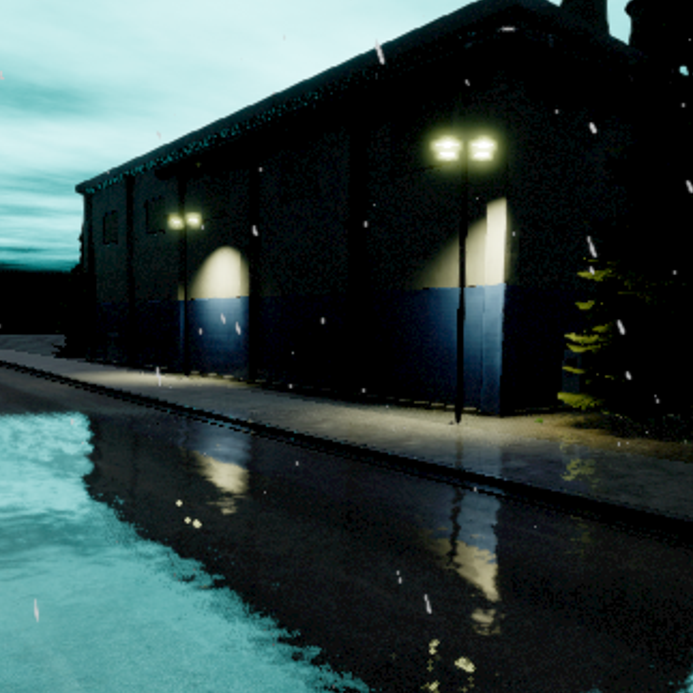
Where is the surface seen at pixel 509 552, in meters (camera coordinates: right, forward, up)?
(2.60, 10.39, -3.28)

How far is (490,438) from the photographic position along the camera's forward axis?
20.2 metres

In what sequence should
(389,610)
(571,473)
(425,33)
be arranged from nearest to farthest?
(389,610) < (571,473) < (425,33)

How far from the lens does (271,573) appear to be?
966 centimetres

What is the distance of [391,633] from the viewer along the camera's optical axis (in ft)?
25.0

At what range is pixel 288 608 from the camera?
8435 mm

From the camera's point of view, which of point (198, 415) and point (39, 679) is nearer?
point (39, 679)

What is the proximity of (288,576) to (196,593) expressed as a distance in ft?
4.14

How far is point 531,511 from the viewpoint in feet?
42.0

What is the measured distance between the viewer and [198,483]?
1545 centimetres

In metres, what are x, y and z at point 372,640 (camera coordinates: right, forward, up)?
(0.32, 7.47, -3.30)

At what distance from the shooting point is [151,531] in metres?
11.9

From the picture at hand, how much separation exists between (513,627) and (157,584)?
476 cm

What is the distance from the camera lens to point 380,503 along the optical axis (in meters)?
13.6

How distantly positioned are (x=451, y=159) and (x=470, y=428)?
12.0 meters

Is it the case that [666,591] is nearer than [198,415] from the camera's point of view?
Yes

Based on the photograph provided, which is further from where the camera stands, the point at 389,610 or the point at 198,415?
the point at 198,415

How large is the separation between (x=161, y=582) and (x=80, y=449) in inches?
450

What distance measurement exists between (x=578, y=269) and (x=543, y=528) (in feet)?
67.3

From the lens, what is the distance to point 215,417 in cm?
2571

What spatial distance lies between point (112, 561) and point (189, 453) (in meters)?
8.82

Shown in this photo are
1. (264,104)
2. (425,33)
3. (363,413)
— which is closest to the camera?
(363,413)

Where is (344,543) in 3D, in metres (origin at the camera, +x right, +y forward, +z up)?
(0.02, 10.98, -3.23)
